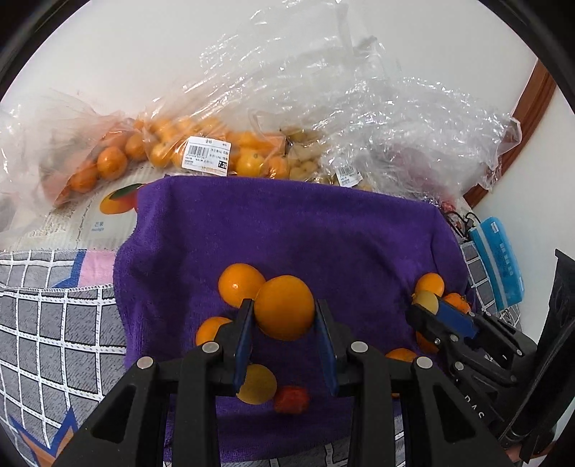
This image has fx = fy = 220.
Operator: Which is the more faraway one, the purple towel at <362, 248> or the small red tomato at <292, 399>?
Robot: The purple towel.
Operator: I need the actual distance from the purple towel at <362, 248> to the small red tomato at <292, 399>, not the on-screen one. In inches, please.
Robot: Approx. 6.2 inches.
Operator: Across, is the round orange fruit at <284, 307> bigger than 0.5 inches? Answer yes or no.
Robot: Yes.
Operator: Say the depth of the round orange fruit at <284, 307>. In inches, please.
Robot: Approx. 4.1 inches.
